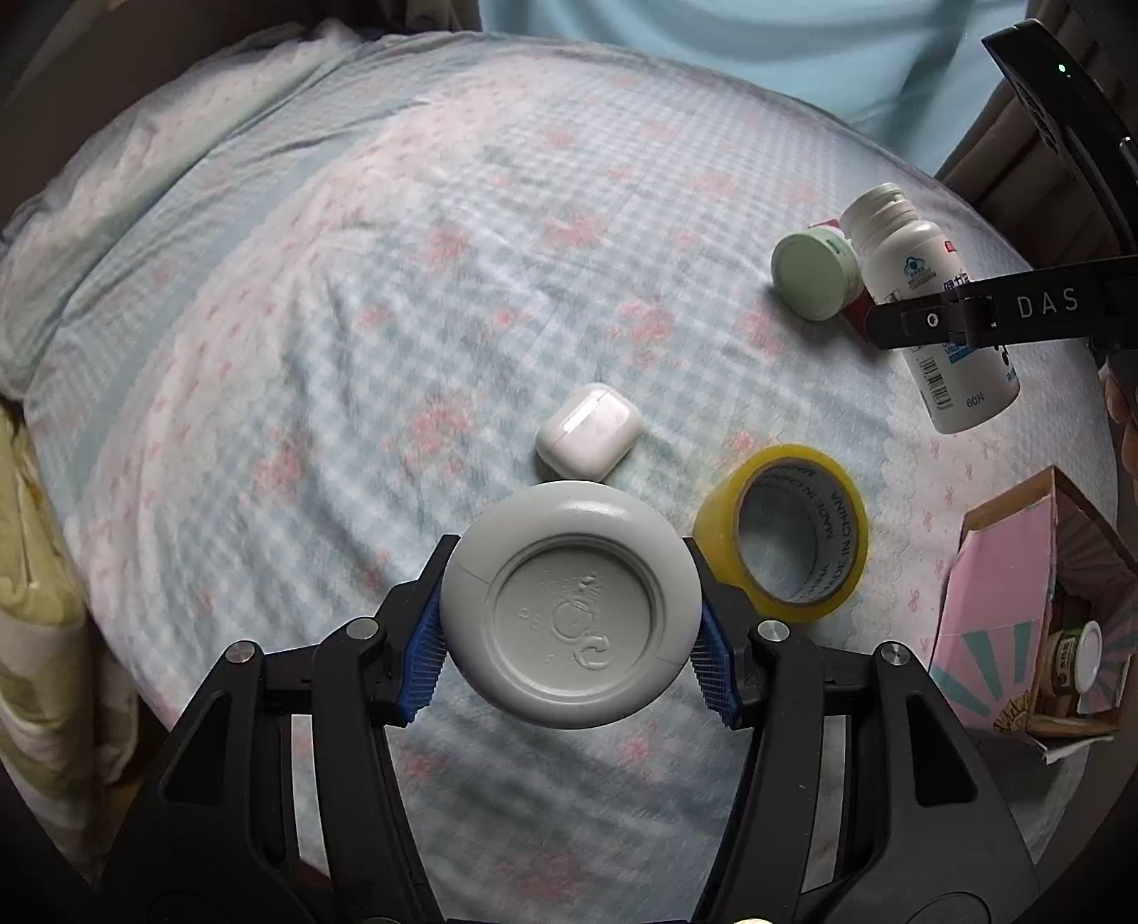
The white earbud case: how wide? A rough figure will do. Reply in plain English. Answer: The real width of the white earbud case is roughly 56 millimeters.
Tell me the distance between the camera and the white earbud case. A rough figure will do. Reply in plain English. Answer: The white earbud case appears at a camera distance of 234 millimeters.
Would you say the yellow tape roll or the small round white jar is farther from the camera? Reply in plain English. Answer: Checking the yellow tape roll against the small round white jar, the farther from the camera turns out to be the yellow tape roll.
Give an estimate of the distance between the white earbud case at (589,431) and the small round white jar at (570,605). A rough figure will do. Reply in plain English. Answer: As the crow flies, the white earbud case to the small round white jar is 159 millimeters.
